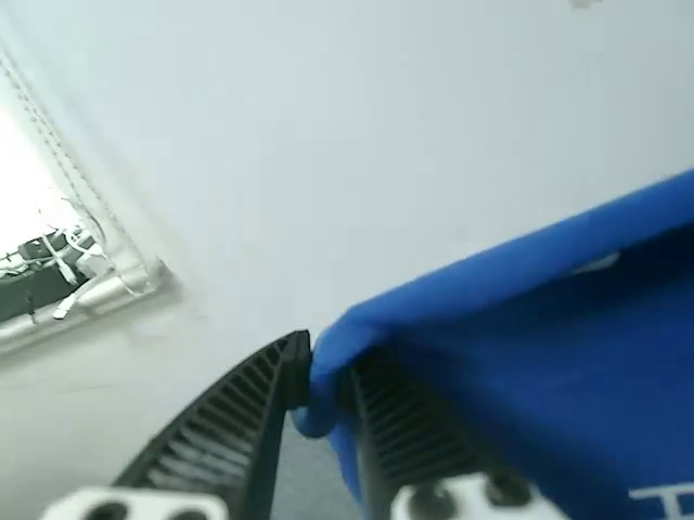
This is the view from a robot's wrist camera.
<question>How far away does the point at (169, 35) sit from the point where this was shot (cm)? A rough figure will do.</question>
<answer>52</answer>
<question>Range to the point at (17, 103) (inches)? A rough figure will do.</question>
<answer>22</answer>
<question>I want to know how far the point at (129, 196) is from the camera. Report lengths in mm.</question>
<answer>590</answer>
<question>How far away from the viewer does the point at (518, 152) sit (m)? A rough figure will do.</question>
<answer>0.56</answer>
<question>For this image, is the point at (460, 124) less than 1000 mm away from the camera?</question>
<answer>yes</answer>
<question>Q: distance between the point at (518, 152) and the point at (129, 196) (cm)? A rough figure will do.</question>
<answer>46</answer>
